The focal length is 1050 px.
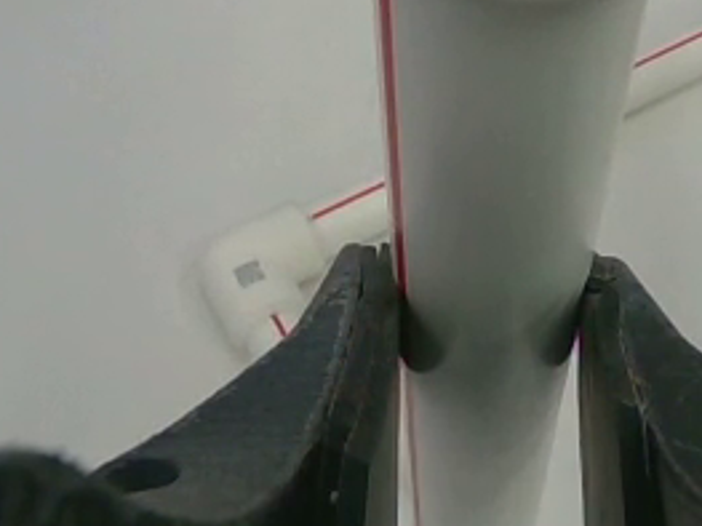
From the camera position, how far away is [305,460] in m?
0.080

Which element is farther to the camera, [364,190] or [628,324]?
[364,190]

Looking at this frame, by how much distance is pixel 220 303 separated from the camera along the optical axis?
1.427 ft

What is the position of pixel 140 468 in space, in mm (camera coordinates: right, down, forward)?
(-14, 14, 78)

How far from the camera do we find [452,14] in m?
0.081

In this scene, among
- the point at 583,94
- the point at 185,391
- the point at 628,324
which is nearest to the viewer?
the point at 583,94

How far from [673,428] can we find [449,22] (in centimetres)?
3.7

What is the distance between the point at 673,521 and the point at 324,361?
4.8cm

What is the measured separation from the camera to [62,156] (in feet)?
1.668

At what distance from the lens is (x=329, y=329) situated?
0.374ft

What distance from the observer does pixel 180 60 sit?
0.533 metres

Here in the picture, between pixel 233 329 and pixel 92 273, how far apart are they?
0.080 m

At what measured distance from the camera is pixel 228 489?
71 mm

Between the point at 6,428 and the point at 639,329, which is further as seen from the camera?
the point at 6,428

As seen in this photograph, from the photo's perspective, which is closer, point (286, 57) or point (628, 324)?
point (628, 324)

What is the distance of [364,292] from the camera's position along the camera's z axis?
0.129 meters

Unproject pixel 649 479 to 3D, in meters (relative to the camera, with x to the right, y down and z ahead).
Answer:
(0.021, 0.015, 0.074)

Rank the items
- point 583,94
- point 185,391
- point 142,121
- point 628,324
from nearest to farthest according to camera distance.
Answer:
1. point 583,94
2. point 628,324
3. point 185,391
4. point 142,121

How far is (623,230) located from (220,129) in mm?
195

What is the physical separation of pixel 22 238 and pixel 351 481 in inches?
16.78

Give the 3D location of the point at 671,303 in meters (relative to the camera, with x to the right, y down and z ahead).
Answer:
(0.137, 0.018, 0.439)

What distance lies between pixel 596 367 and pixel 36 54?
48.8 centimetres

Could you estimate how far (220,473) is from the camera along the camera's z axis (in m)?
0.077
